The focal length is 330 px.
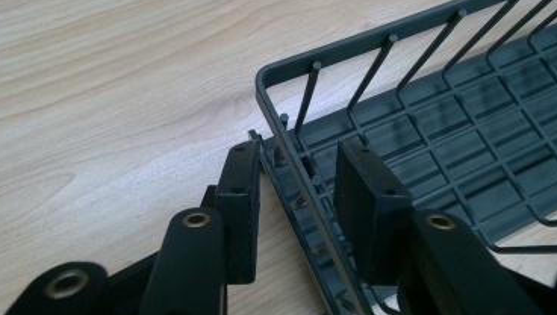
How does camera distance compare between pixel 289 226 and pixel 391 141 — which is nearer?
pixel 289 226

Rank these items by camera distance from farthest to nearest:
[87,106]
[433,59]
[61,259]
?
[433,59] → [87,106] → [61,259]

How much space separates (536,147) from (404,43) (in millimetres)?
106

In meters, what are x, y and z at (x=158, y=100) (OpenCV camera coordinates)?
(-0.076, -0.036, 0.202)

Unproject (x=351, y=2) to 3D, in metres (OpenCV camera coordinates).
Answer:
(0.052, -0.111, 0.234)

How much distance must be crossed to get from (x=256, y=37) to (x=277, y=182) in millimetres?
103

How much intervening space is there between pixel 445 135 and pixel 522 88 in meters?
0.070

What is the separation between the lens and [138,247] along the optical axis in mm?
178

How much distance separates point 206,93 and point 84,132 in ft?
0.254

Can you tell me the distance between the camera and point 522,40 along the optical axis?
238mm

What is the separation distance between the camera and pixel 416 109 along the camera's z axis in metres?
0.215

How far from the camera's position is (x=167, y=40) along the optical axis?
0.704 feet

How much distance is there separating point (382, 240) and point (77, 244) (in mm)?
168

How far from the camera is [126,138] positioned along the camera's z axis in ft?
0.637

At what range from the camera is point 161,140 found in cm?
19.5

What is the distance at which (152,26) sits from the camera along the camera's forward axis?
0.711ft

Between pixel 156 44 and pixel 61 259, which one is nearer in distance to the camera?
pixel 61 259

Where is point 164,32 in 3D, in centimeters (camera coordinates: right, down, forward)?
(-7.7, -8.4, 21.6)

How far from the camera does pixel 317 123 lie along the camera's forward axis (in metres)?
0.206

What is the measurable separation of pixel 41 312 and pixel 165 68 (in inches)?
7.18

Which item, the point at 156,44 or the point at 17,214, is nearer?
the point at 17,214

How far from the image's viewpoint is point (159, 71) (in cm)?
20.8

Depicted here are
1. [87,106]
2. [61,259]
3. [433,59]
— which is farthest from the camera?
[433,59]
